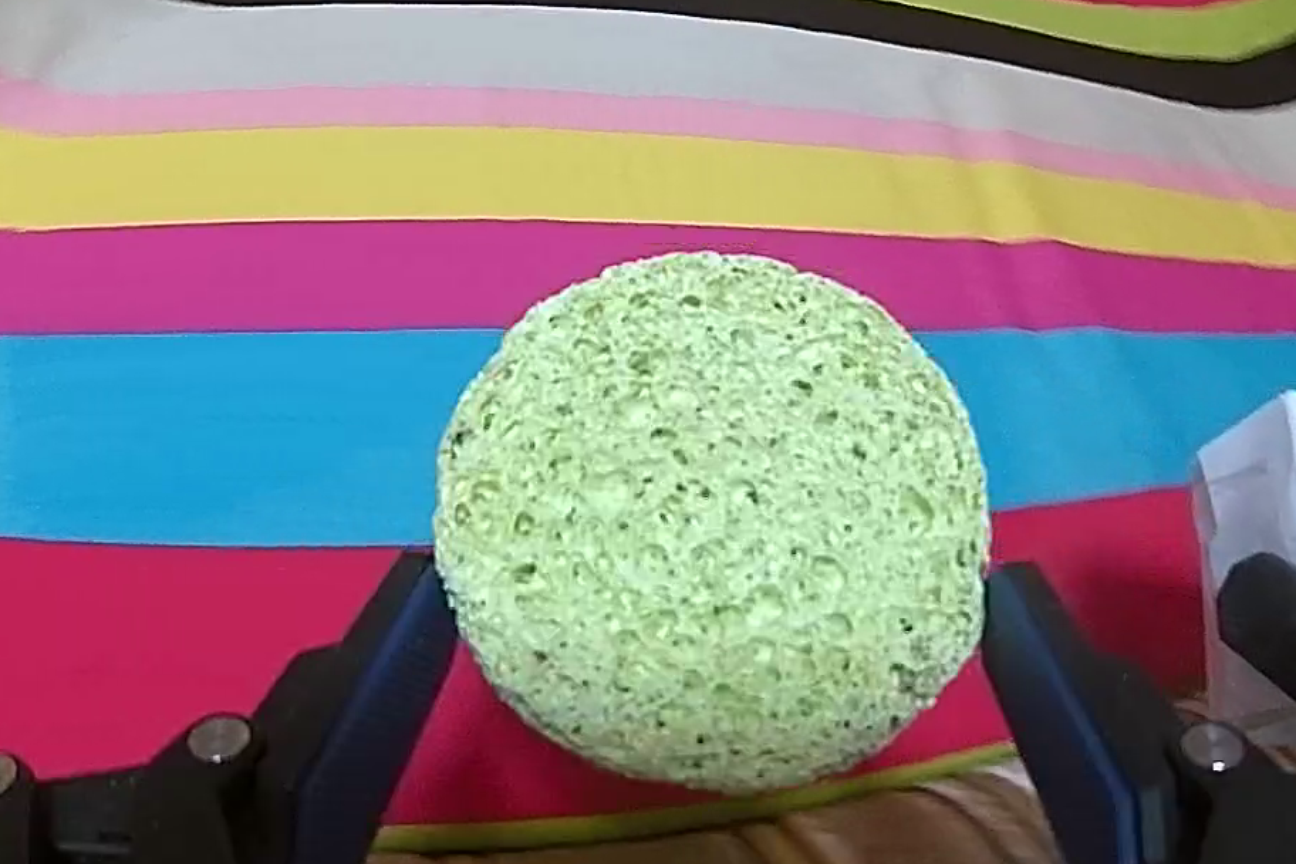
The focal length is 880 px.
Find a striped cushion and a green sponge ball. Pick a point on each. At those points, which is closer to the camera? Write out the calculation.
Striped cushion: at (422, 87), depth ≈ 28.9 cm
Green sponge ball: at (712, 530), depth ≈ 10.7 cm
Depths: 10.7 < 28.9
Closer to the camera: green sponge ball
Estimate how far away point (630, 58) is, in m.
0.326
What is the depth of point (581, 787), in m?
0.165
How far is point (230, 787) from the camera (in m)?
0.066
